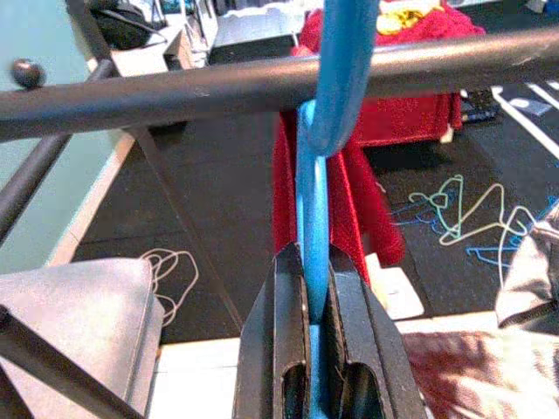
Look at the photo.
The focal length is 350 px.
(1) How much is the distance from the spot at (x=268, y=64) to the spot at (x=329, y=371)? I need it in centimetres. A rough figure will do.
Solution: Looks like 9 centimetres.
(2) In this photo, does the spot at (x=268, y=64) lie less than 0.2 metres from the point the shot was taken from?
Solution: Yes.
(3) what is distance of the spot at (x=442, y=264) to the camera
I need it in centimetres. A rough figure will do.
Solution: 112 centimetres from the camera.
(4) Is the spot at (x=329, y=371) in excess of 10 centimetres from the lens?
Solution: No.
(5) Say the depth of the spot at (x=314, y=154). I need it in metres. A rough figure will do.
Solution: Approximately 0.07 metres.
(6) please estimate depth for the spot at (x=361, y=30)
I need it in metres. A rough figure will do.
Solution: 0.05 metres or so.
